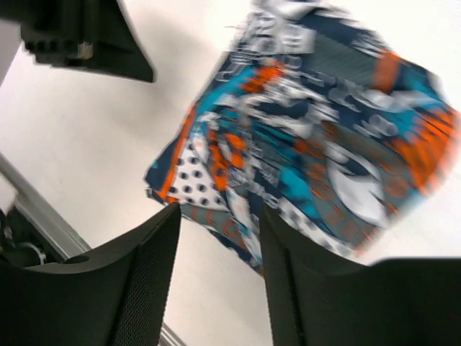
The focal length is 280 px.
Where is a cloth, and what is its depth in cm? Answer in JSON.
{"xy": [312, 124], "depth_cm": 29.7}
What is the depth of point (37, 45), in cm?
21.5
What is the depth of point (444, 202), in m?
0.299
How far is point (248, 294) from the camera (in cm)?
36.9
